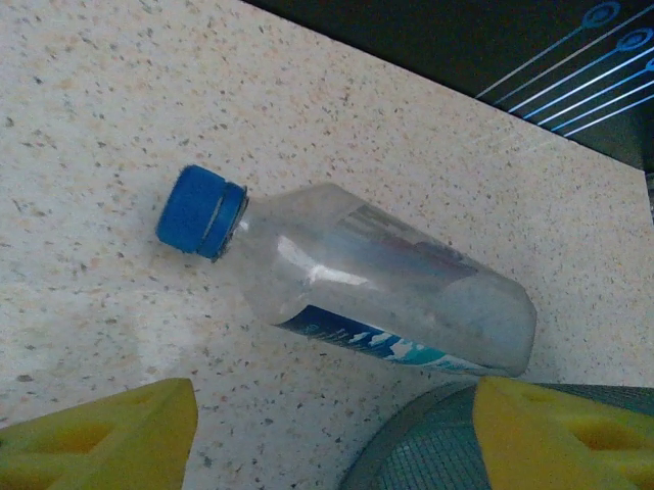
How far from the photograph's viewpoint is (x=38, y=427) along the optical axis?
0.220 ft

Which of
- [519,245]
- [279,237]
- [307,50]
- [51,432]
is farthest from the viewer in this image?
[519,245]

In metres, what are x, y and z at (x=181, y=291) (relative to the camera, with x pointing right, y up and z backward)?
(-0.060, -0.017, -0.163)

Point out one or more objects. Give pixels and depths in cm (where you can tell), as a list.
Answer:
- label (368, 342): 15.1 cm
- bin (429, 449): 16.5 cm
- speckled counter (92, 123): 15.8 cm
- clear blue-capped bottle (378, 286)

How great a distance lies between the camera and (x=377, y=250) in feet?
0.49

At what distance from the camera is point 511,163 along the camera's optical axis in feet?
0.97

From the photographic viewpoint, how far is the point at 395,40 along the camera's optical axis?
0.23 m

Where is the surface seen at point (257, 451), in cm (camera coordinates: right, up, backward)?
(-3.0, -8.5, -16.6)

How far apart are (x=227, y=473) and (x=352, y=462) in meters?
0.06

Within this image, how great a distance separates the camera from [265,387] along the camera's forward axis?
173 mm

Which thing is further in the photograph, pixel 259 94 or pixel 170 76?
pixel 259 94

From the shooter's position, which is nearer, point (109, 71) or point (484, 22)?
point (109, 71)

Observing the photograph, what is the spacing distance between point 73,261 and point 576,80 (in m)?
0.32

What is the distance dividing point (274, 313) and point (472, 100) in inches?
9.02

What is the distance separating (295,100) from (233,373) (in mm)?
139

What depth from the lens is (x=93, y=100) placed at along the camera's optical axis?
0.525ft

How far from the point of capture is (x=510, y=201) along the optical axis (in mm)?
286

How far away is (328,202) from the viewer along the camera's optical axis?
0.487 ft
